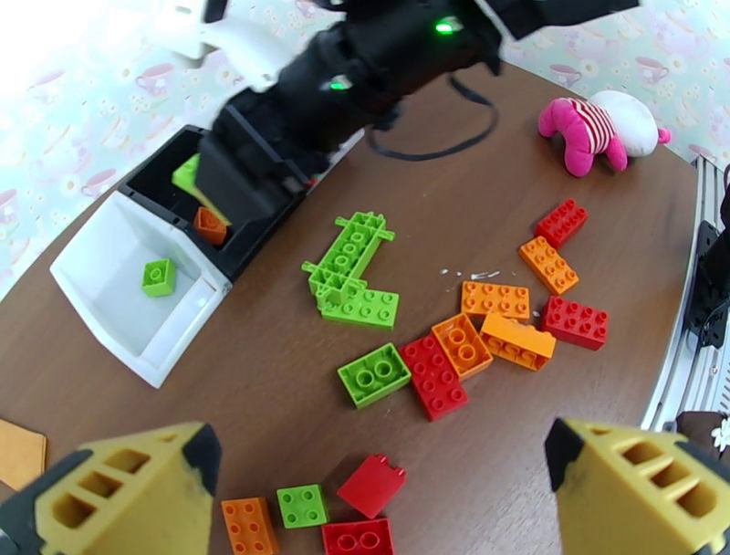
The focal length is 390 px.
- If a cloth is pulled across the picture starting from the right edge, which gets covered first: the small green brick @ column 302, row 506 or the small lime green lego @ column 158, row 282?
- the small green brick
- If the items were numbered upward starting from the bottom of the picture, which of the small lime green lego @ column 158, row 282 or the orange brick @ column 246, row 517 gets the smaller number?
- the orange brick
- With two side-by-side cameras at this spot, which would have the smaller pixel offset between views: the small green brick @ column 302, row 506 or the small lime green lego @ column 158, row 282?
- the small lime green lego
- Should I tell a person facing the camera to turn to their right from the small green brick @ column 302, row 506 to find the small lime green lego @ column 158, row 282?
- yes
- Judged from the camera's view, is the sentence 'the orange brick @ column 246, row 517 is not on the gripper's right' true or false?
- true
